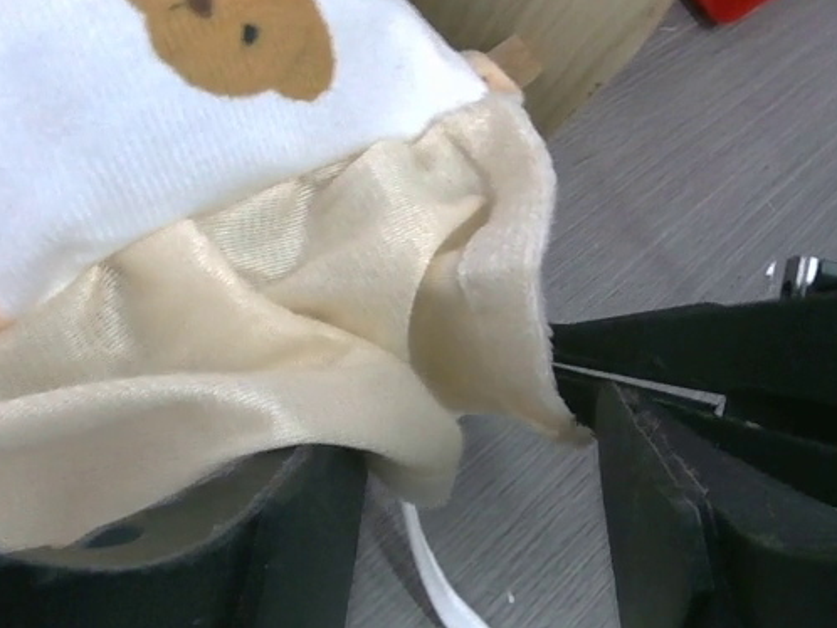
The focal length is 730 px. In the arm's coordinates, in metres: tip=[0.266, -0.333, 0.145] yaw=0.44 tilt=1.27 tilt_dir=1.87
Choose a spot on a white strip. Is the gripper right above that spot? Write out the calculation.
White strip: pixel (466, 627)
Where the gripper would land: (341, 479)
Gap right in the picture ~ 0.050 m
Gap up in the picture ~ -0.050 m
Picture right, in the arm's axes = (cos(yaw), sin(yaw)) = (cos(0.44), sin(0.44)) = (0.905, 0.426)
Picture up, in the arm's axes = (-sin(yaw), cos(yaw)) = (-0.426, 0.905)
Move = gap right * picture right + gap up * picture up = 0.050 * (0.905, 0.426) + (-0.050) * (-0.426, 0.905) = (0.067, -0.024) m
Target = tip + move = (0.266, -0.333) + (0.067, -0.024) = (0.333, -0.357) m
Distance to move = sqrt(0.067**2 + (-0.024)**2) = 0.071 m
Lined up (within 0.02 m)? 0.071 >= 0.02, so no
